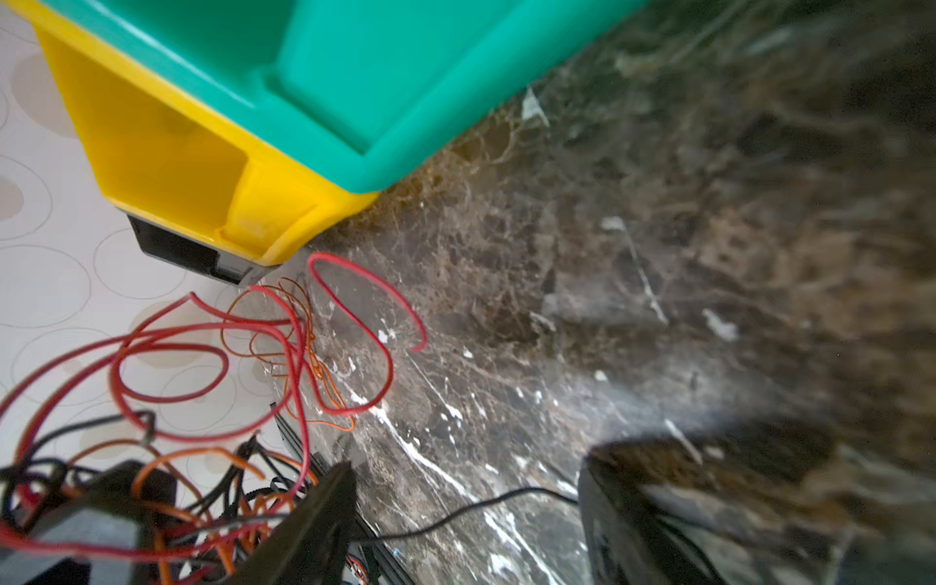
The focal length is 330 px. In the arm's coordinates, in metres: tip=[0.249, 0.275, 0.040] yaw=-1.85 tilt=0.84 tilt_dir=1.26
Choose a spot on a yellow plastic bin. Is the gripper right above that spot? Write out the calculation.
Yellow plastic bin: at (186, 171)
Going straight down, the gripper lands at: (523, 423)
Gap right in the picture ≈ -0.146 m
Gap up in the picture ≈ 0.068 m
Picture right, in the arm's axes = (cos(yaw), sin(yaw)) = (cos(-1.85), sin(-1.85)) = (-0.276, -0.961)
Picture up, in the arm's axes = (-sin(yaw), cos(yaw)) = (0.961, -0.276)
Move = gap right × picture right + gap up × picture up = -0.146 × (-0.276, -0.961) + 0.068 × (0.961, -0.276) = (0.106, 0.122) m
Target = tip + move = (0.249, 0.275) + (0.106, 0.122) = (0.355, 0.397) m
Distance to move = √(0.106² + 0.122²) = 0.162 m
Lined up (within 0.02 m)? 0.162 ≥ 0.02, so no
